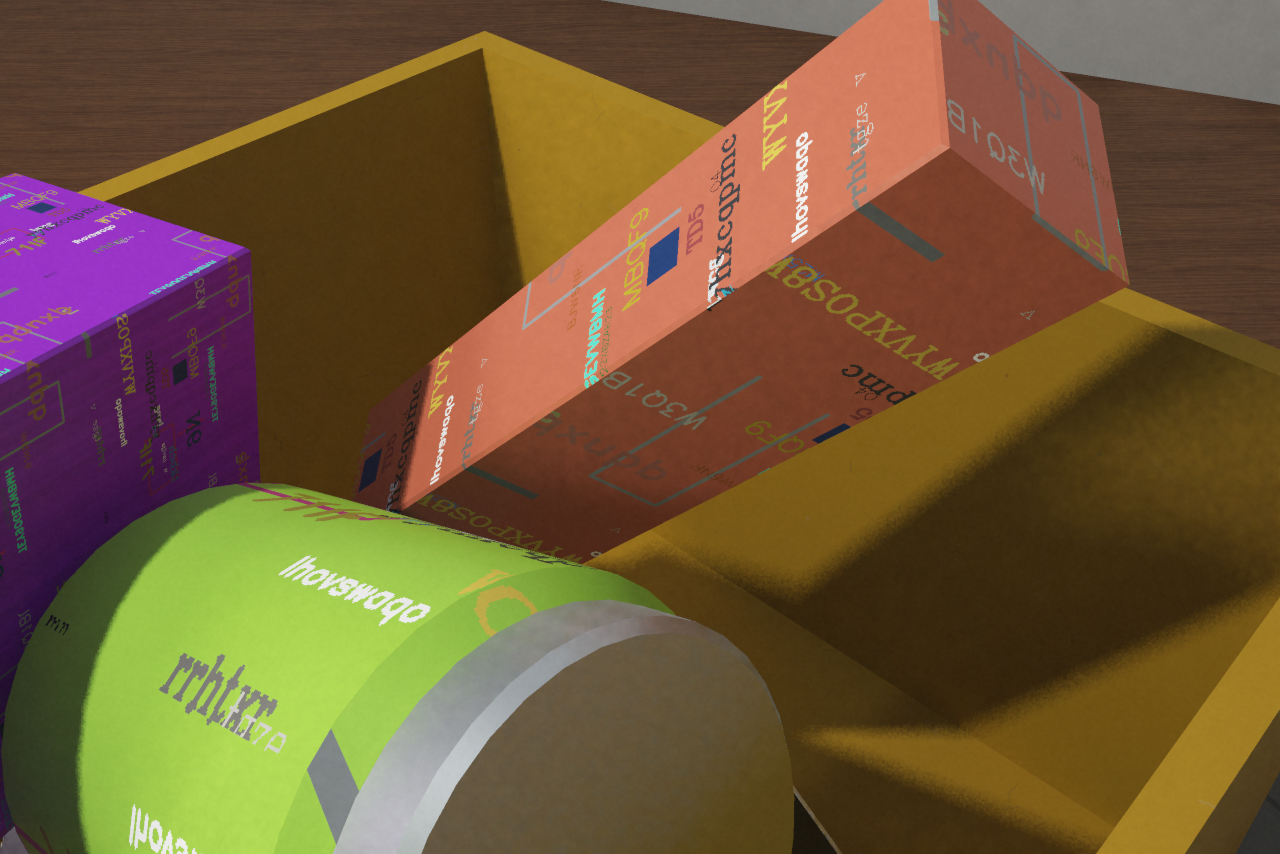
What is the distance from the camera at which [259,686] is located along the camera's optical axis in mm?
178

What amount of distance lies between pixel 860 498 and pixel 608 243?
17.0 cm

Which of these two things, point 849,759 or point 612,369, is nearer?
point 612,369

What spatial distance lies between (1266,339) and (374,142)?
193.5 cm

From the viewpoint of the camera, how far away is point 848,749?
400mm

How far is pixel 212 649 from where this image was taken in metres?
0.189

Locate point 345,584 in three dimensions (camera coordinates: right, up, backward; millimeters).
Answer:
(-44, -23, -189)

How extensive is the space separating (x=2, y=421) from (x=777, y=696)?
0.272m

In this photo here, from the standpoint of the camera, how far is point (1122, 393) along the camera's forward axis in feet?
0.994

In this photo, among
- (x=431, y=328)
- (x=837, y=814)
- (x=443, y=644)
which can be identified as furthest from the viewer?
(x=431, y=328)

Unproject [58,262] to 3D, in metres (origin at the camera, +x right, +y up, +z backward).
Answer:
(-0.109, 0.031, -0.237)

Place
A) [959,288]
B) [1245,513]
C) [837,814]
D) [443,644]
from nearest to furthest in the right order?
[443,644] → [959,288] → [1245,513] → [837,814]

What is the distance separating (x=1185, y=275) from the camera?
2.144 metres

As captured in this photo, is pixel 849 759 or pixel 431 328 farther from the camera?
pixel 431 328

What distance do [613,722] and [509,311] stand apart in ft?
0.387

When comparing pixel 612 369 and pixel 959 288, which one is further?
pixel 612 369

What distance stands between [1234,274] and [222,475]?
2.190 meters

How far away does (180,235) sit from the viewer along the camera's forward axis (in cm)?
25.3

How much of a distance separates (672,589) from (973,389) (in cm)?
15.6

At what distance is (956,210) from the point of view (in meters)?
0.184

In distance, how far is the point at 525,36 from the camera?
9.578 ft

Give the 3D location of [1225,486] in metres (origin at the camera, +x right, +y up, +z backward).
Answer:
(0.136, -0.014, -0.296)

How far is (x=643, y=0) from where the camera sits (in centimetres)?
304.5
